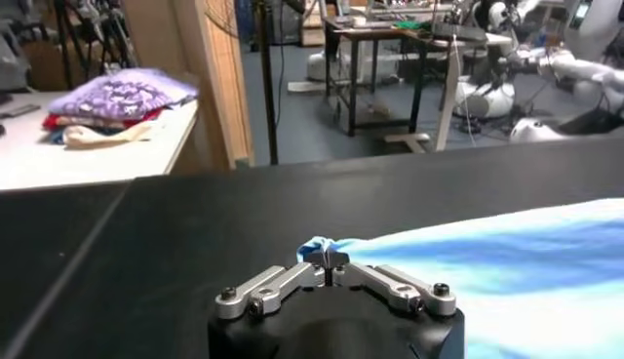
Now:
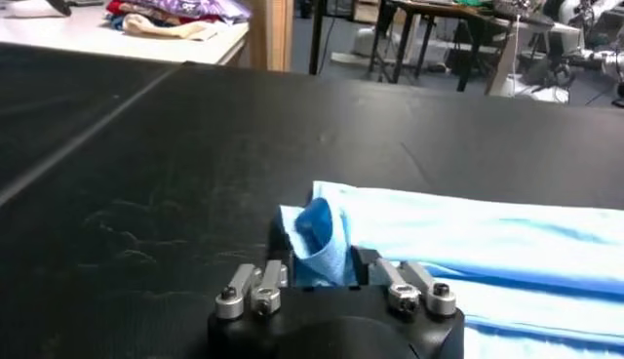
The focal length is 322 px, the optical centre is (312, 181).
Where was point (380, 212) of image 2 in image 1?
out of view
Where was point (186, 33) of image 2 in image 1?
[133, 136]
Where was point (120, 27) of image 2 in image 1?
[61, 141]
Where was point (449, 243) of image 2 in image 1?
out of view
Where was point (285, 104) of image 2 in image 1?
[245, 221]
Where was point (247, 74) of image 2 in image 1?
[202, 183]
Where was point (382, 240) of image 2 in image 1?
out of view
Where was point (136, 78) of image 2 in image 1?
[83, 216]
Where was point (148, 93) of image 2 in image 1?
[99, 237]
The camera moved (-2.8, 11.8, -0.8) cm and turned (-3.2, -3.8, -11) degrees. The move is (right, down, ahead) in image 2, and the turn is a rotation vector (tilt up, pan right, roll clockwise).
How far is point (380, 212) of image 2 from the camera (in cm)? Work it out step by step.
In image 1: out of view, so can't triangulate
Depth ~ 27.6 cm
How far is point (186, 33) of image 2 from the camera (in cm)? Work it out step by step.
In image 1: (133, 136)
Lens distortion: small
With the camera's turn undone = (133, 136) rotated by (3.2, 3.8, 11) degrees = (171, 89)
Disparity in y = 89 - 33 = 56 px
Pixels from centre = 89 - 181 = -92 px
Depth = (focal length * move down - pixels from centre * move ahead) / disparity = (322 * 11.8 - (-92) * (-0.8)) / 56 = (3799.6 - 73.6) / 56 = 3726 / 56 = 66.5 cm
